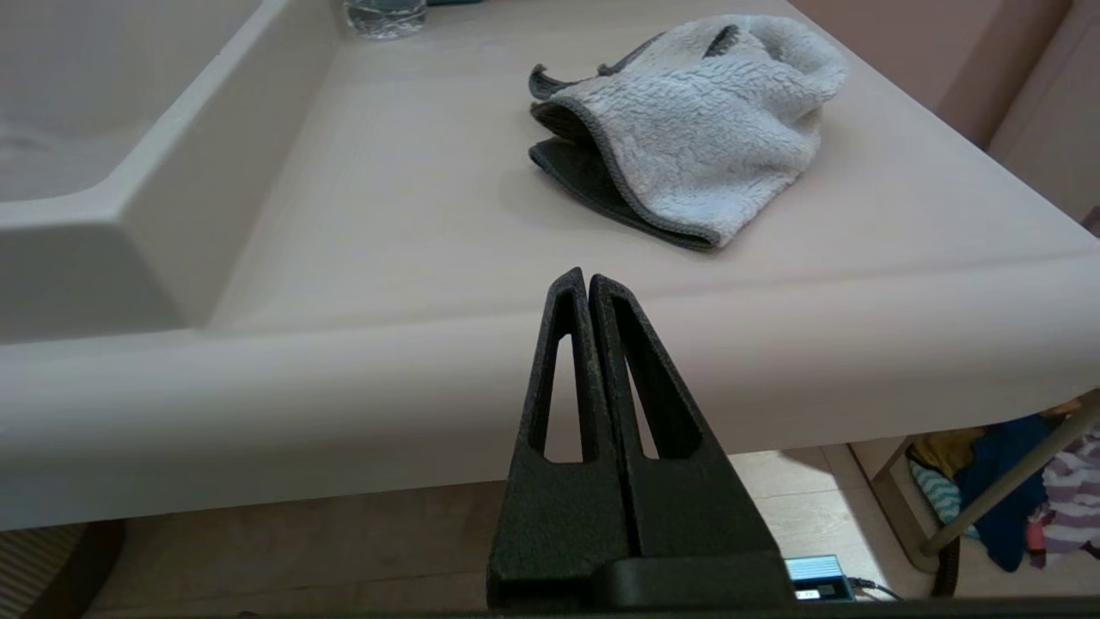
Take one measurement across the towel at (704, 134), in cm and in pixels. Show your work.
Physical size ≈ 13.5 cm
Edges: (552, 178), (830, 99)
Apparent size = √((830 - 552)² + (178 - 99)²) = 289 px
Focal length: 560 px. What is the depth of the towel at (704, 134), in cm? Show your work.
Depth = focal length × physical size / apparent size = 560 × 13.5 / 289 = 26.2 cm
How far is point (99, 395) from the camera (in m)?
0.200
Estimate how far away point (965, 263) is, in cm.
22.7
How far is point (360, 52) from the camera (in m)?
0.425
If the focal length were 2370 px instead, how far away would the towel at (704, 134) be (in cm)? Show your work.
Depth = focal length × physical size / apparent size = 2370 × 13.5 / 289 = 110.7 cm
